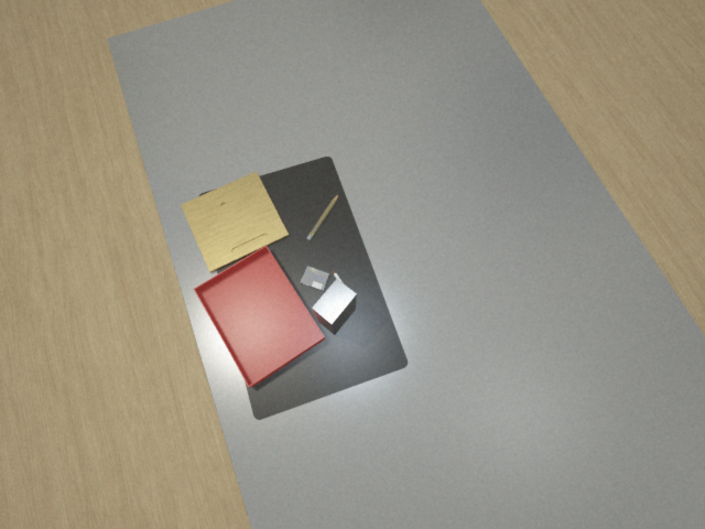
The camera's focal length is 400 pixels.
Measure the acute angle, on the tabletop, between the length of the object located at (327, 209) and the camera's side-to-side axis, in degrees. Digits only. 59
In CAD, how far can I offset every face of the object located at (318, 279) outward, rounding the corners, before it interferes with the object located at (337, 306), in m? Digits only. 0.036
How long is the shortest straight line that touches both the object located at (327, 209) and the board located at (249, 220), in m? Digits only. 0.043
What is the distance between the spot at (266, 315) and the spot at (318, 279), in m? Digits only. 0.144
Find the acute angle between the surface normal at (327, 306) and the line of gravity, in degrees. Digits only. 0
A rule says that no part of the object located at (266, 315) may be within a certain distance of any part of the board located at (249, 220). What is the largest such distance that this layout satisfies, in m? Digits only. 0.011
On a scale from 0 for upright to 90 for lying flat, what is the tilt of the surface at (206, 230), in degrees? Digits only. 90
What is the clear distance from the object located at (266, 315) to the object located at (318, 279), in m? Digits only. 0.020
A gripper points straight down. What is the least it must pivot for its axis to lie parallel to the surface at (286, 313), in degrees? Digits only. 90
